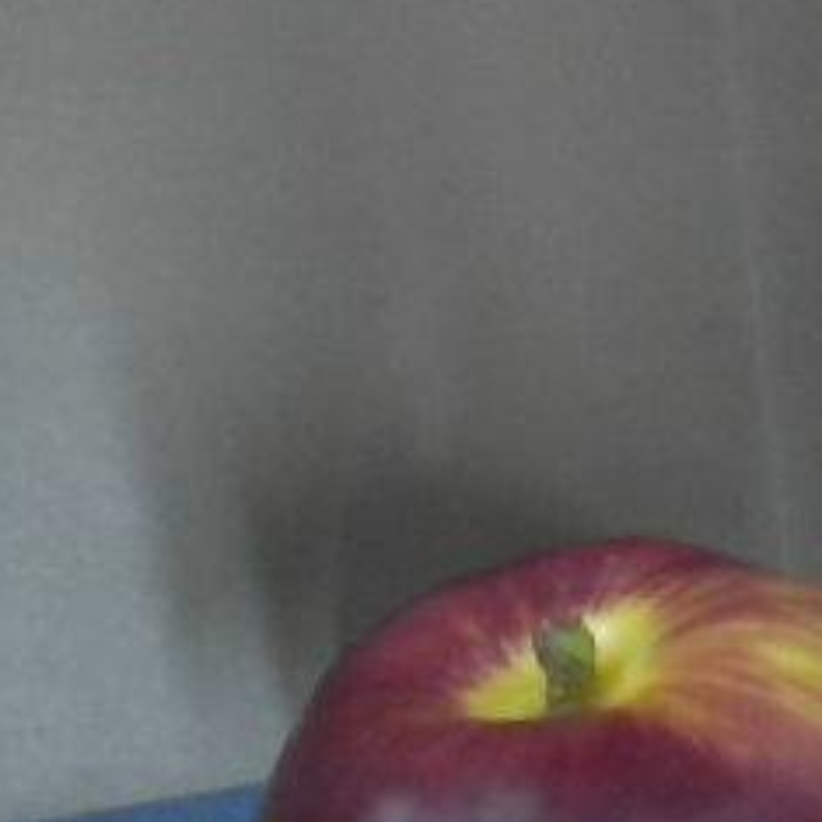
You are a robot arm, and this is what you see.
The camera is 18.6 cm above the table.
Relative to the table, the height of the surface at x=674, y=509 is 0.0 cm.
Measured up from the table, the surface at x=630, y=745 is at 5.7 cm.
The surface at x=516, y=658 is 4.0 cm above the table.
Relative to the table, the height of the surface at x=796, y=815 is 6.1 cm.
